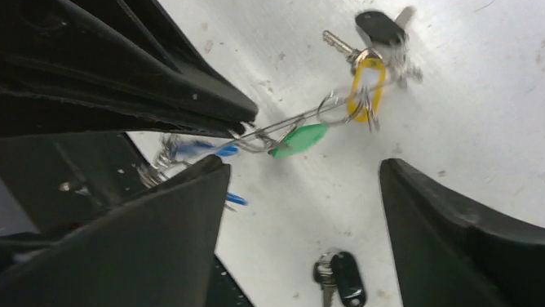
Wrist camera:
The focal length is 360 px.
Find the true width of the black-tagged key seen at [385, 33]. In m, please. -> Looks like 0.021 m.
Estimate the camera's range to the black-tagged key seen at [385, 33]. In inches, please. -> The depth is 10.5 in.
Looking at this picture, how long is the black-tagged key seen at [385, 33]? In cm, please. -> About 3.6 cm.
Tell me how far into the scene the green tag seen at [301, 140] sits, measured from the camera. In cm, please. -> 28.2 cm from the camera.
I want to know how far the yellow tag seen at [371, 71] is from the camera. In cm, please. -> Close to 27.0 cm.
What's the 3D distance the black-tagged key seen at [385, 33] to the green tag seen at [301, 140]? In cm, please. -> roughly 10.4 cm
